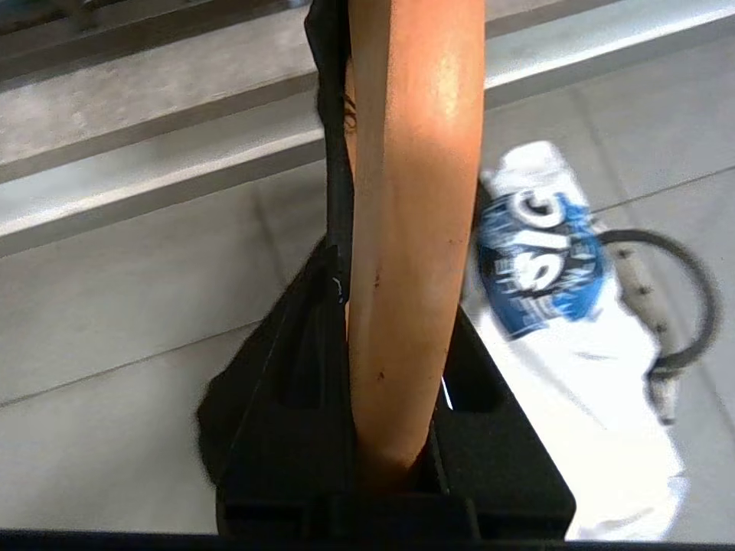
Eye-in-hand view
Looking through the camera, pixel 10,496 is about 74.4 centimetres away.
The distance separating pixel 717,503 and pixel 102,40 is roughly 111.9 centimetres.
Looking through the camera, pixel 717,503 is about 84.5 centimetres away.
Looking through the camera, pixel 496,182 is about 51.5 centimetres away.
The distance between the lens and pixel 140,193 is 78.6 centimetres.
